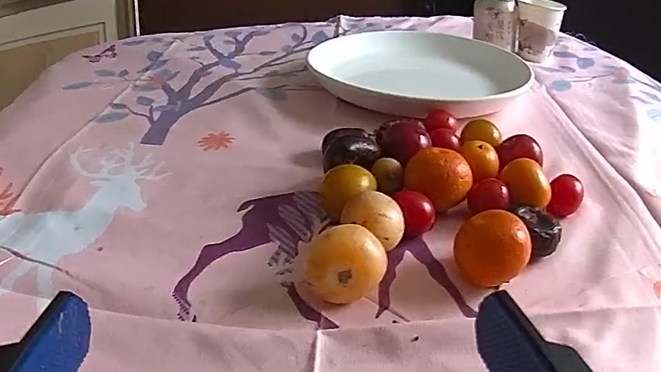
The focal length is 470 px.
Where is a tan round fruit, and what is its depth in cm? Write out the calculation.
Position in the image: (341, 264)
Opposite edges: (313, 293), (373, 233)
Size in the image = √((373 - 313)² + (293 - 233)²) = 85 px
True size ≈ 4.4 cm
Depth = focal length × true size / size in the image = 470 × 4.4 / 85 = 24.3 cm
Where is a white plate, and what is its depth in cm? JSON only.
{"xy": [405, 74], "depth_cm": 54.6}
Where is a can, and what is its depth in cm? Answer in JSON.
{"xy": [495, 25], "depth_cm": 58.1}
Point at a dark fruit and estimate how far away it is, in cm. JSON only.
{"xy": [541, 226], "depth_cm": 25.7}
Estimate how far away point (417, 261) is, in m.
0.274
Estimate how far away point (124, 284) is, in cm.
26.6
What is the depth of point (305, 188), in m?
0.352
